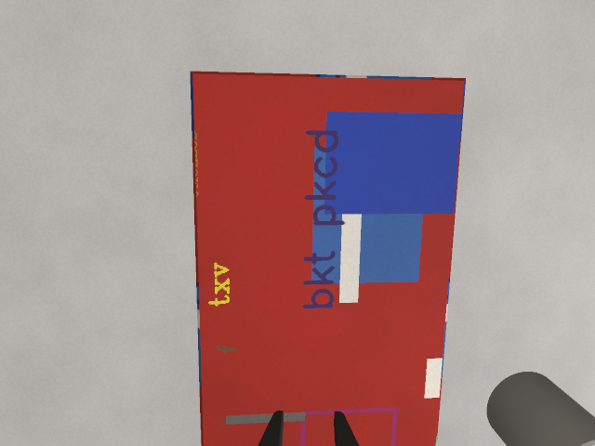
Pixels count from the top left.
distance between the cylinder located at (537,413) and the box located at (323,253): 9.2 cm
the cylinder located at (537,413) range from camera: 15.3 cm
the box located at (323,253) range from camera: 13.4 cm
